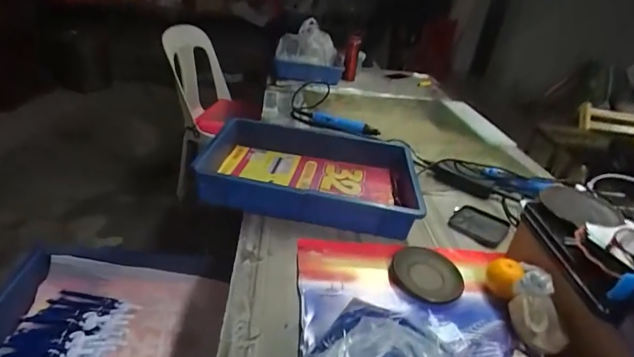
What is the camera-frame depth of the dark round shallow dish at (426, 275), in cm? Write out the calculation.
Edge pixels: (392, 257), (462, 293)
Actual size parallel to the image plane ≈ 13.0 cm
Size in the image = √((462 − 392)² + (293 − 257)²) = 79 px
Focal length ≈ 380 px
Distance from the camera = focal length × actual size / size in the image = 380 × 13.0 / 79 = 62.5 cm
